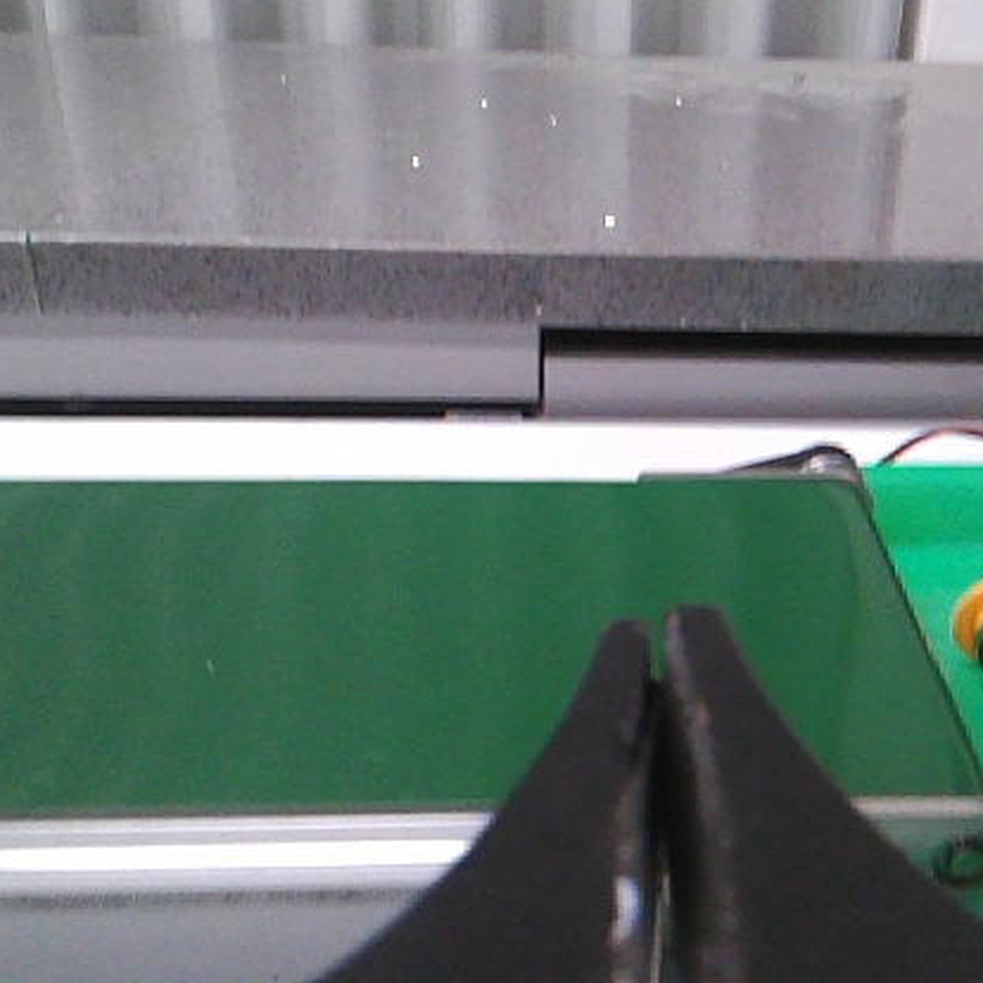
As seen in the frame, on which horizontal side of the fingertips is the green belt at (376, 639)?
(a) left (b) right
a
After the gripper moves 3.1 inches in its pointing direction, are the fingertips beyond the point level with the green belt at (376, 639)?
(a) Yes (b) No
b
